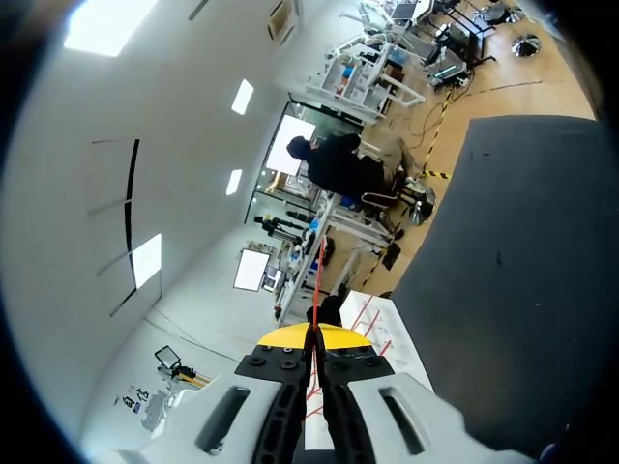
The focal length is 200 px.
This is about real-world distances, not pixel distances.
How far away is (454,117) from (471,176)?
178.3 centimetres

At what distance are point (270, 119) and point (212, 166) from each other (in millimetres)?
2589

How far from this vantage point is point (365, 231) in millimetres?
2050

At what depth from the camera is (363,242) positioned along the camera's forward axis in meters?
2.198

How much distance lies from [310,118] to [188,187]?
13.300 feet

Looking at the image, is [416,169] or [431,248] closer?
[431,248]

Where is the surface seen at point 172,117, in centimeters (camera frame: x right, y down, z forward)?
(-154.9, -130.4, 153.3)

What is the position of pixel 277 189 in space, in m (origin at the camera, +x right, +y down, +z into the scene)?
(-0.991, -1.239, 5.231)

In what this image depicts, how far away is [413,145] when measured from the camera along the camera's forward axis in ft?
6.818

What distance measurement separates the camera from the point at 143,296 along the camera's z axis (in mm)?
2027

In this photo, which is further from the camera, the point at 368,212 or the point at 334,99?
the point at 334,99

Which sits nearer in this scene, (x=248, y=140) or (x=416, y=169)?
(x=416, y=169)

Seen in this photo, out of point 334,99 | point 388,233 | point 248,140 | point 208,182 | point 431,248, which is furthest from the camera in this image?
point 248,140

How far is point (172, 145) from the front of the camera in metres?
1.796

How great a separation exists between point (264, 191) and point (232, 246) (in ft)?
5.526

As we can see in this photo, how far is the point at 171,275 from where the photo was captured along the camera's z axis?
9.269 ft

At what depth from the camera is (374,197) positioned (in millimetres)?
1446

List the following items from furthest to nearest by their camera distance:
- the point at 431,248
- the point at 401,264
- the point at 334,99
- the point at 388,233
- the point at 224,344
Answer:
the point at 334,99 → the point at 224,344 → the point at 388,233 → the point at 401,264 → the point at 431,248

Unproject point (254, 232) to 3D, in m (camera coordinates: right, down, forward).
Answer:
(-1.784, -0.132, 5.915)

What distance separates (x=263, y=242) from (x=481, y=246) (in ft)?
18.523

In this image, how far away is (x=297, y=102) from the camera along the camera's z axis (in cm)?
477.3

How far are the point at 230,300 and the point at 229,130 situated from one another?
3012 millimetres

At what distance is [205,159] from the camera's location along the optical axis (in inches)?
108.32
